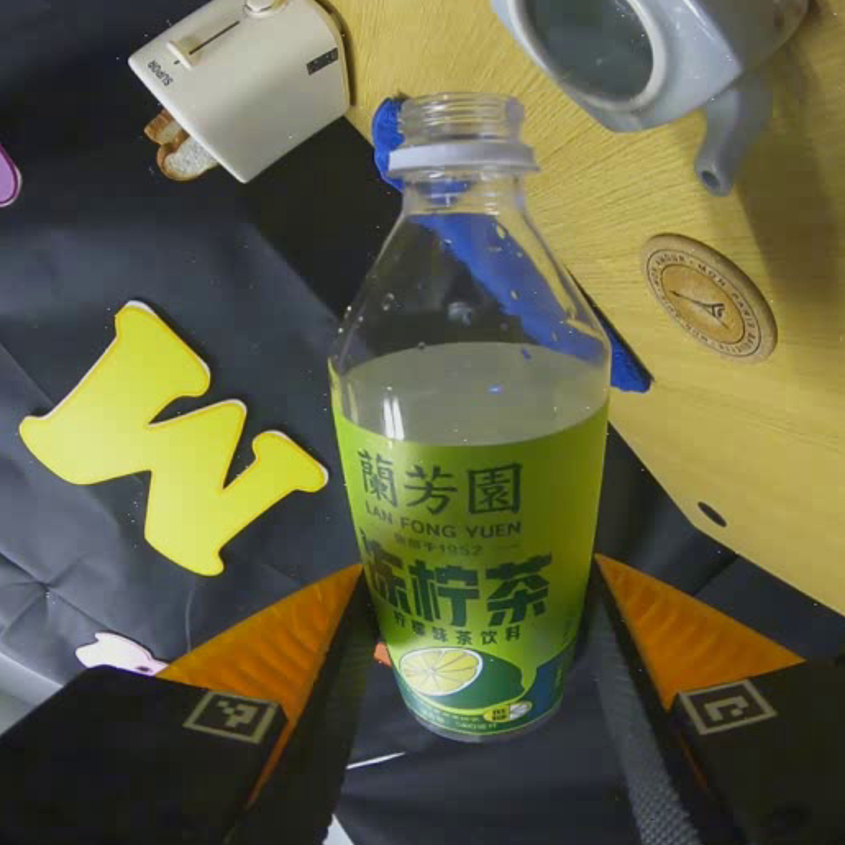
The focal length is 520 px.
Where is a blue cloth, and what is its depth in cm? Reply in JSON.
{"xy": [496, 261], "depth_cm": 9.7}
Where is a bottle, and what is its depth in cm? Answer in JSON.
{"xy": [475, 347], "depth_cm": 9.2}
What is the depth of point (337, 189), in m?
0.530
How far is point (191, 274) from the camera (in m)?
0.503
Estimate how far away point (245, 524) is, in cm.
59.2
